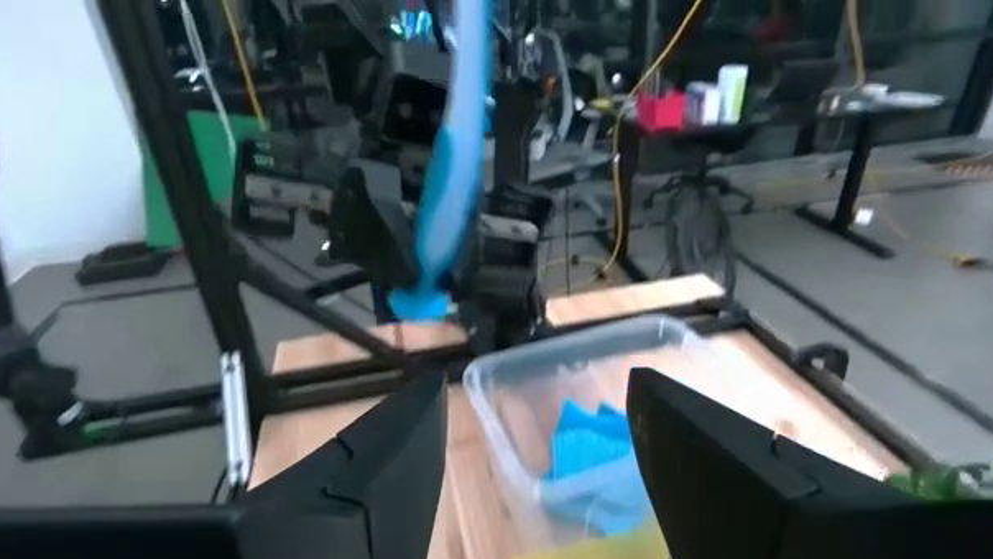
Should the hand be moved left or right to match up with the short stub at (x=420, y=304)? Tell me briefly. It's left for the short stub at (x=420, y=304).
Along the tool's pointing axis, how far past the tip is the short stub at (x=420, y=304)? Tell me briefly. Roughly 0.146 meters ahead of the tips.
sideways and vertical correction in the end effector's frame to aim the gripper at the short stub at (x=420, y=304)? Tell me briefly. You'd move 0.048 meters left and 0.040 meters down.
